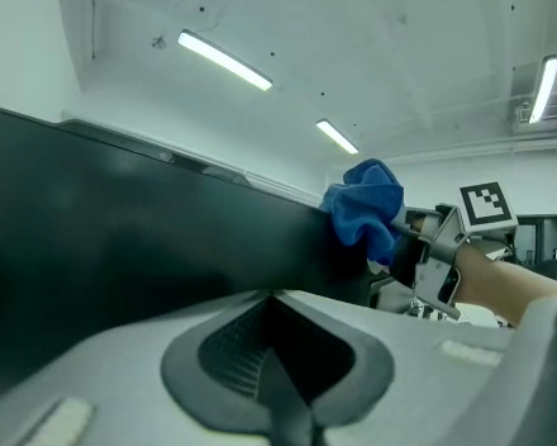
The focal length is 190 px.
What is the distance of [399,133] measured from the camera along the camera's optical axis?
10.128ft

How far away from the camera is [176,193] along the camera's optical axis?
107 mm

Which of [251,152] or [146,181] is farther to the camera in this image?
[251,152]

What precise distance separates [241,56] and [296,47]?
0.765m

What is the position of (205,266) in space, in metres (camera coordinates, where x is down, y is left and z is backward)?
(0.029, 0.047, -0.120)

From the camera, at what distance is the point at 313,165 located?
14.038ft

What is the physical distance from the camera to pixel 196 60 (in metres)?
1.941

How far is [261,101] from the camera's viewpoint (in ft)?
9.116

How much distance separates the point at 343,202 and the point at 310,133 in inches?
150.15

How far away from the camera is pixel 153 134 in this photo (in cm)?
226.3

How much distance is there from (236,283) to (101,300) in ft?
0.279

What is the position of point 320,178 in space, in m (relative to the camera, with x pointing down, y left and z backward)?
(-1.068, -1.032, -4.465)

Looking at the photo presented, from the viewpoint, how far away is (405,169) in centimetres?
320.8

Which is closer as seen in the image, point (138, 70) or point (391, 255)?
point (391, 255)

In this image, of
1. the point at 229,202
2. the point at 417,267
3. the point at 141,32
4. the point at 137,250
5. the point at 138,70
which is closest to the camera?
the point at 137,250

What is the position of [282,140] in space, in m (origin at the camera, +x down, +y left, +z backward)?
(-1.701, -0.104, -3.683)

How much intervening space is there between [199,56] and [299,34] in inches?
54.50

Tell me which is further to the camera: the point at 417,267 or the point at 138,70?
the point at 138,70

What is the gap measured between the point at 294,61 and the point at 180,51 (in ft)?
5.233

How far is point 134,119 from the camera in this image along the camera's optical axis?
205.6cm

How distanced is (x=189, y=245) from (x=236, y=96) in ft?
10.935

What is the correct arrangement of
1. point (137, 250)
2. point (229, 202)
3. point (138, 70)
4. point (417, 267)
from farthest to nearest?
point (138, 70), point (417, 267), point (229, 202), point (137, 250)

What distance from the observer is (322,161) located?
174.38 inches
